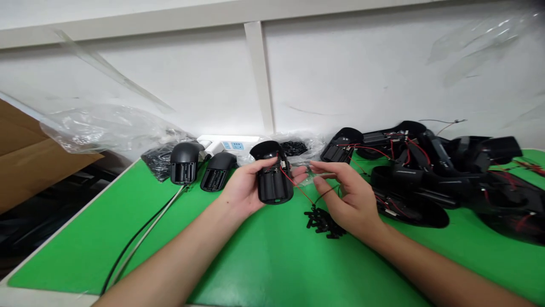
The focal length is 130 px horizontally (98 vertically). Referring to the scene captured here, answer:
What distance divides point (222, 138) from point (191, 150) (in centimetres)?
9.9

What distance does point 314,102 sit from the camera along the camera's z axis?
1.003 ft

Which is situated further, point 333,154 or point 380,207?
point 333,154

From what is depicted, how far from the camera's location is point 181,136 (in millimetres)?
382

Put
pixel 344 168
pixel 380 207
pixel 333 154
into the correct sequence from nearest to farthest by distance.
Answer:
pixel 344 168 < pixel 380 207 < pixel 333 154

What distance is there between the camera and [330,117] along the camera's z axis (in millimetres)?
340

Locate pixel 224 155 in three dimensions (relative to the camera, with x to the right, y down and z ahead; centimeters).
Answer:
(-13.5, 0.7, 35.6)

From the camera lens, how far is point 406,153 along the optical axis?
0.282 meters

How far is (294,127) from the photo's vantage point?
1.200 feet

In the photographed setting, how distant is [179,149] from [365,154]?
45.9 cm

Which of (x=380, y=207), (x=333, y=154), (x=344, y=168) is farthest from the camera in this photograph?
(x=333, y=154)

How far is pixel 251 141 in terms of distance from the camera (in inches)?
14.68

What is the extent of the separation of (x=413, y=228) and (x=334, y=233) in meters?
0.137

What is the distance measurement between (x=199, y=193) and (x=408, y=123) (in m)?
0.558

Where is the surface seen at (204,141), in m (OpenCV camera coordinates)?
(-0.205, -0.048, 0.385)

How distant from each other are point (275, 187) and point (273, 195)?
0.015 m

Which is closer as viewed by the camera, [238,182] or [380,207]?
[238,182]

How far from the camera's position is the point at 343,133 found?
0.336m

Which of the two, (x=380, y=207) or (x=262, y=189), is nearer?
(x=262, y=189)

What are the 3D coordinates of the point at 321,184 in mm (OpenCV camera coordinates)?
(67, 59, 198)

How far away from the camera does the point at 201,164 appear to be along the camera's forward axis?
34.3 cm

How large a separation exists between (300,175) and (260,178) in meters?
0.068

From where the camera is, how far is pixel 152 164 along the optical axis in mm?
333
